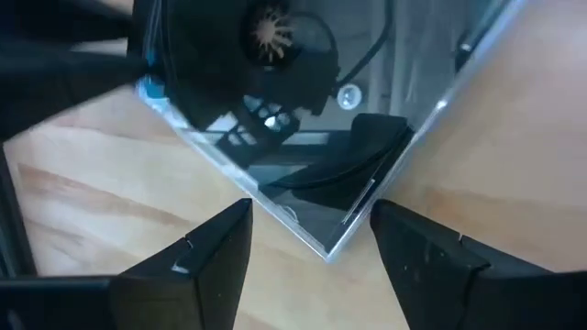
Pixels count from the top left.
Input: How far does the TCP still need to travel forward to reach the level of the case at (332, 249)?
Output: 0.6 centimeters.
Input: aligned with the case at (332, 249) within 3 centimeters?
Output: Yes.
